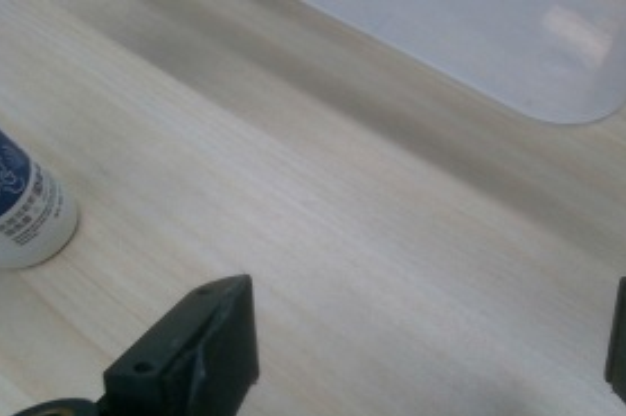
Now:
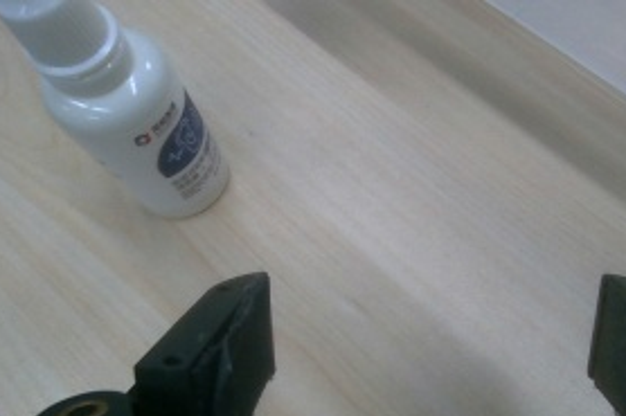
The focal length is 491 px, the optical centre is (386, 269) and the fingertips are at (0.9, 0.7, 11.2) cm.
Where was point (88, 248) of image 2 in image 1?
out of view
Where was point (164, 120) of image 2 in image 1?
out of view
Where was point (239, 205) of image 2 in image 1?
[91, 247]
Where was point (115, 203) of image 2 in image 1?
out of view
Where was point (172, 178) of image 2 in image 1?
out of view
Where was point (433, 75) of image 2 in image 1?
[293, 95]
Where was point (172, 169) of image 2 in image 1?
out of view
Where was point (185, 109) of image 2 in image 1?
out of view
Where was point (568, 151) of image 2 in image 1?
[433, 155]
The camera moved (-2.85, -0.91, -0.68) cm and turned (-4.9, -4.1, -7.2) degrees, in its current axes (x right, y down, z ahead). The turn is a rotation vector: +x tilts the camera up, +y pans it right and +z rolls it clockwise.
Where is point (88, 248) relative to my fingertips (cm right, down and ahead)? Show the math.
Match in image 1: out of view, so can't triangulate
Estimated depth: about 15.4 cm
Right of the camera = (x - centre x) * depth / focal length = (88 - 386) * 15.4 / 491 = -9.3 cm
Down from the camera = (y - centre y) * depth / focal length = (248 - 269) * 15.4 / 491 = -0.7 cm
Offset = (right, down, depth) - fingertips = (-9.3, -0.7, 15.4) - (0.9, 0.7, 11.2) = (-10.2, -1.4, 4.2) cm
Would the fingertips close on that exact spot? no
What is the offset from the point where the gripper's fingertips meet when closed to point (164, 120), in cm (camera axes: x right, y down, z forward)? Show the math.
Match in image 1: out of view, so can't triangulate
Estimated depth: about 12.0 cm
Right of the camera = (x - centre x) * depth / focal length = (164 - 386) * 12.0 / 491 = -5.4 cm
Down from the camera = (y - centre y) * depth / focal length = (120 - 269) * 12.0 / 491 = -3.6 cm
Offset = (right, down, depth) - fingertips = (-5.4, -3.6, 12.0) - (0.9, 0.7, 11.2) = (-6.3, -4.3, 0.8) cm
Would the fingertips close on that exact spot? no
